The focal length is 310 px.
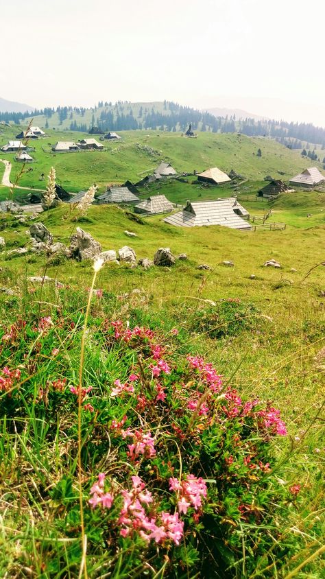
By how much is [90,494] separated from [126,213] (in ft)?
131

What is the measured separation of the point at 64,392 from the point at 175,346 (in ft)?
7.81

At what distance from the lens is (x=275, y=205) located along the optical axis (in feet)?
262

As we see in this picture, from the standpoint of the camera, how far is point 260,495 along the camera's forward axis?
7.13 feet

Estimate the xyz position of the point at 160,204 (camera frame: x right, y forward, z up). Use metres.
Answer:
(-0.41, 75.06, 20.43)

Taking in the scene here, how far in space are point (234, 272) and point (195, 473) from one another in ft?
64.7

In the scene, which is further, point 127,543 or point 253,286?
point 253,286

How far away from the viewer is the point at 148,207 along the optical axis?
240 feet

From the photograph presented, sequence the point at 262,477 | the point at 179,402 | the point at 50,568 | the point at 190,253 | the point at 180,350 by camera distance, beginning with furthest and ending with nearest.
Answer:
the point at 190,253 > the point at 180,350 > the point at 179,402 > the point at 262,477 > the point at 50,568

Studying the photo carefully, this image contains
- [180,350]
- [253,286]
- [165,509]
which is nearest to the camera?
[165,509]

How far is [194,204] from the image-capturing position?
53.3 metres

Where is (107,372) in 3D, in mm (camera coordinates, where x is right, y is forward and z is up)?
(-506, 2914, -774)

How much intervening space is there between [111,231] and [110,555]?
32.5 meters

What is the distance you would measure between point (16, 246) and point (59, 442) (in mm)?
25061

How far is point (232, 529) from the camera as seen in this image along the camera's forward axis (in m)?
2.08

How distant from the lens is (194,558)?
1.80 m

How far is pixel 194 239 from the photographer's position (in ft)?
119

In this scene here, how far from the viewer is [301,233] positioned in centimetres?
4466

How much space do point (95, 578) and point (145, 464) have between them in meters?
0.79

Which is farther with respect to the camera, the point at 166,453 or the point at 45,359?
the point at 45,359

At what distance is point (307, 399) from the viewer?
205 inches

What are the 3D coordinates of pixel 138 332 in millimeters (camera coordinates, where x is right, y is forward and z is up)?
(-289, 3730, -510)
